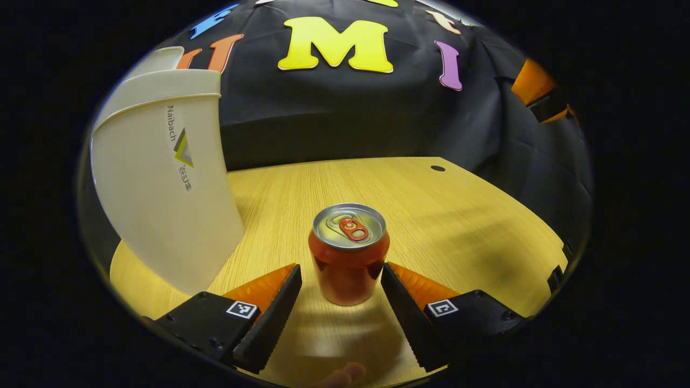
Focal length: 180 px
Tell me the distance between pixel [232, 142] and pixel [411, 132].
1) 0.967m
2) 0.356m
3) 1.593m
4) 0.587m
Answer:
4)
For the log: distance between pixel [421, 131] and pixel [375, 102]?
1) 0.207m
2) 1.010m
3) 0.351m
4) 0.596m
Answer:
1)
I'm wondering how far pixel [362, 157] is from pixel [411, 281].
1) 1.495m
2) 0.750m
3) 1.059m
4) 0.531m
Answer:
4)
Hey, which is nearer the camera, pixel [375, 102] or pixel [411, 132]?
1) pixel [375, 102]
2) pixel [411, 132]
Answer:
1)
